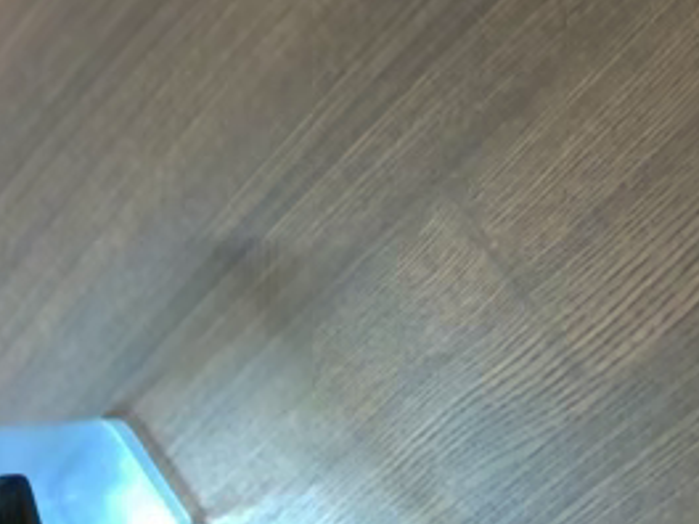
The spot at <417, 244>: less than 10 cm from camera?

No.

what is distance of the spot at <345, 395> to the camera
In cm, please.

37.8 cm.

Where along the depth axis is the spot at <107, 64>, counting from the camera, in cm?

45.5 cm.

Which is closer to the camera if you compare the spot at <284, 72> and the spot at <493, 490>?

The spot at <493, 490>.

